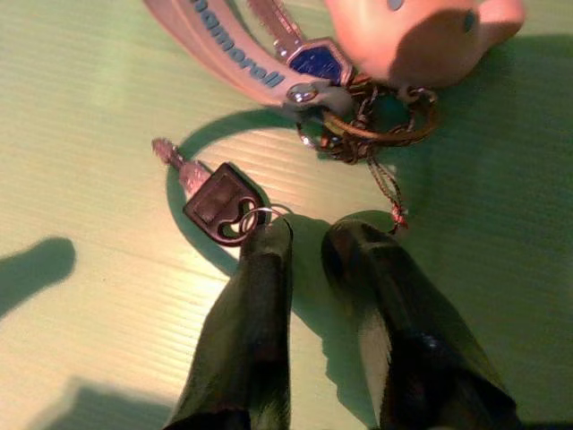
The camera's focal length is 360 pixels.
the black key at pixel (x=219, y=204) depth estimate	11.2 centimetres
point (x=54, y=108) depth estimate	12.2 centimetres
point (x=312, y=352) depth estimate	10.9 centimetres
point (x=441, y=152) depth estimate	10.2 centimetres
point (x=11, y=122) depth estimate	12.4 centimetres
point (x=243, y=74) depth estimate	10.2 centimetres
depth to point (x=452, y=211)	10.4 centimetres
